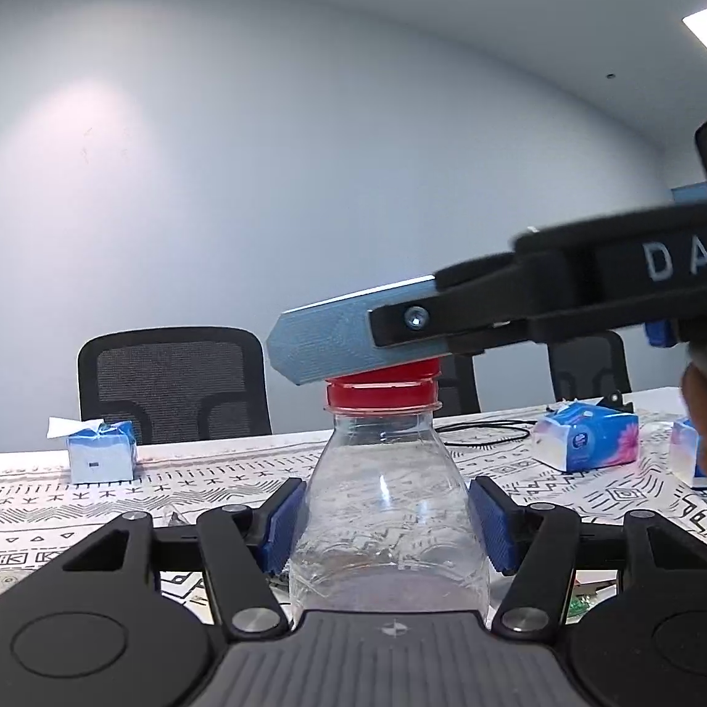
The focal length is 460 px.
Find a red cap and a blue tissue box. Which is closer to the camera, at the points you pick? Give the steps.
Red cap: at (407, 386), depth ≈ 10.6 cm
Blue tissue box: at (582, 436), depth ≈ 57.1 cm
Comparison: 10.6 < 57.1
Closer: red cap
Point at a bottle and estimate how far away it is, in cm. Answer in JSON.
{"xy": [387, 539], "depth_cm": 9.8}
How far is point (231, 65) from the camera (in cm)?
150.8
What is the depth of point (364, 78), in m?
1.777
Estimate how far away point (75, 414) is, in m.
1.324
